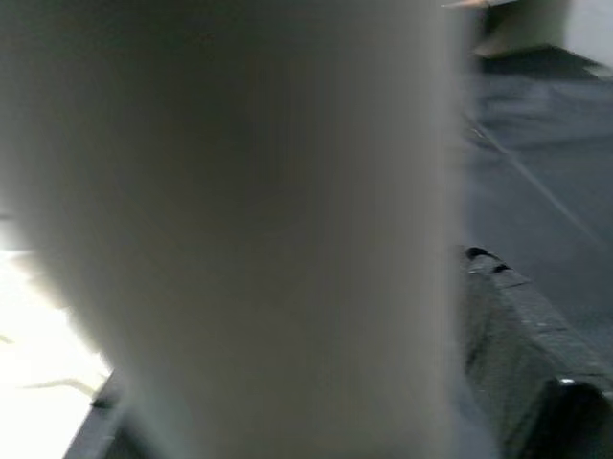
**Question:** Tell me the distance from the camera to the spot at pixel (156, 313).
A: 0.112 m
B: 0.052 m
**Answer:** B

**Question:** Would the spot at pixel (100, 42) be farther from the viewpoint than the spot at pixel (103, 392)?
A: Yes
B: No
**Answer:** B

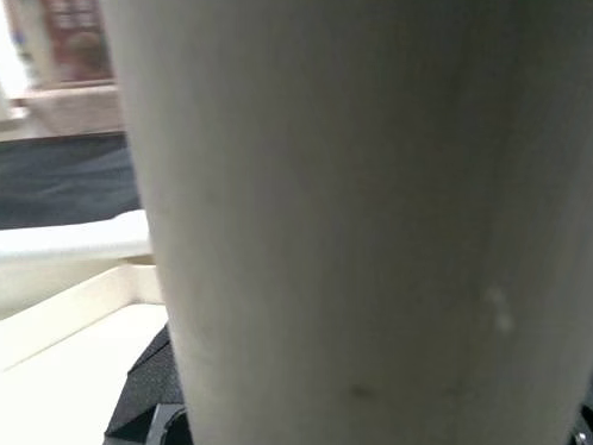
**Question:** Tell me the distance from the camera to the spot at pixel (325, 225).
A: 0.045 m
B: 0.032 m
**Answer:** A

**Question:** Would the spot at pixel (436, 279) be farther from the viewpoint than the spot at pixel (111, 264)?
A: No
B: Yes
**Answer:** A

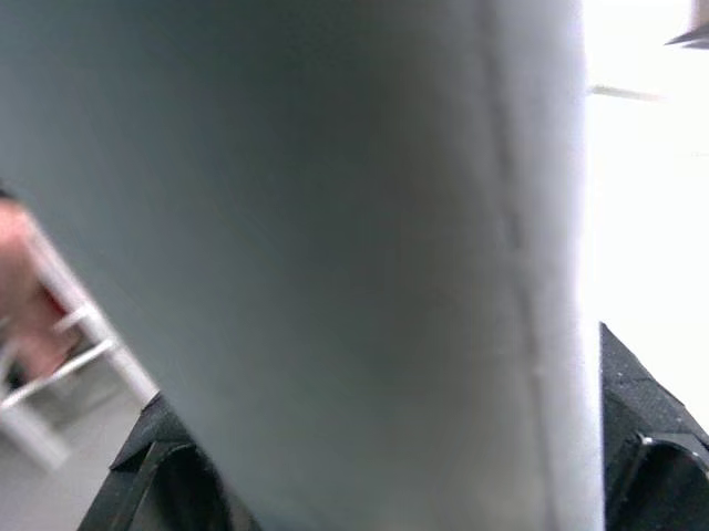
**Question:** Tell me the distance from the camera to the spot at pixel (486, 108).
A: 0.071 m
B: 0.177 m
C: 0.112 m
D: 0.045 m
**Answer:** D

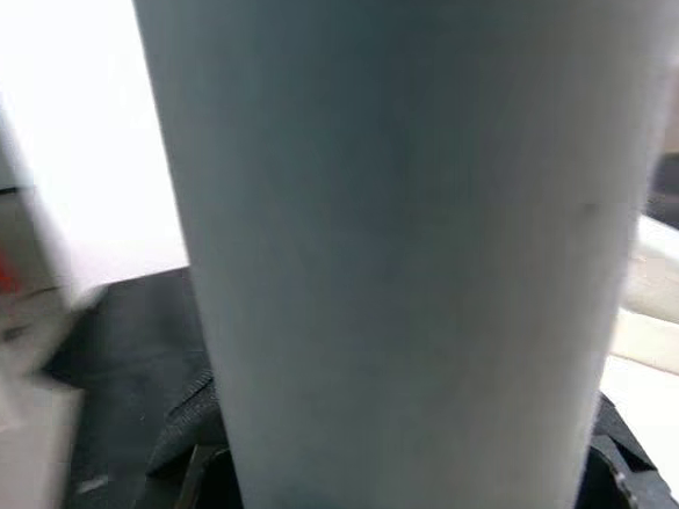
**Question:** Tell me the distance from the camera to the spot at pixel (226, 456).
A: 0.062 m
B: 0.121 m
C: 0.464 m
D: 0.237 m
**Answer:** A

